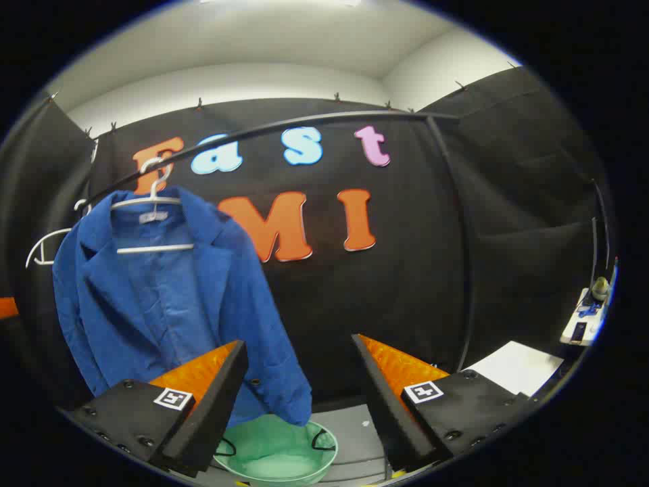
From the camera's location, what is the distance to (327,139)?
111.8 centimetres

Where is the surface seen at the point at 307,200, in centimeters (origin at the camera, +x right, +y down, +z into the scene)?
(-7.6, -23.6, 103.2)

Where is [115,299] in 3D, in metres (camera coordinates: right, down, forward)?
(-0.436, 0.137, 0.285)

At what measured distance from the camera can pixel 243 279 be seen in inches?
16.31

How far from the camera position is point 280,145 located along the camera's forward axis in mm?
1020

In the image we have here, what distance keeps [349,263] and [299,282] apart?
0.27 meters

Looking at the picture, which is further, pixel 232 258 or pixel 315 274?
pixel 315 274

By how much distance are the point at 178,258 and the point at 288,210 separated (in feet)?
2.12

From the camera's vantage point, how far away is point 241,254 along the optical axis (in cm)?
41.8

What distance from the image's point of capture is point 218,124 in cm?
90.5

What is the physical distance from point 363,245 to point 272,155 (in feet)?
2.29

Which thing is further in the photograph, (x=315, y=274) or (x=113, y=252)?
(x=315, y=274)

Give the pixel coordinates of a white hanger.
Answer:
(154, 200)

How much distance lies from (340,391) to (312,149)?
5.344 feet

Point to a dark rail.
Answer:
(276, 124)

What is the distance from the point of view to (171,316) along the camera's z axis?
0.38 metres

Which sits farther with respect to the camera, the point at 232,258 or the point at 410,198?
the point at 410,198

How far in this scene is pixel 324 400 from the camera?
103.5cm

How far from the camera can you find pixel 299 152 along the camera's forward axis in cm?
105.3
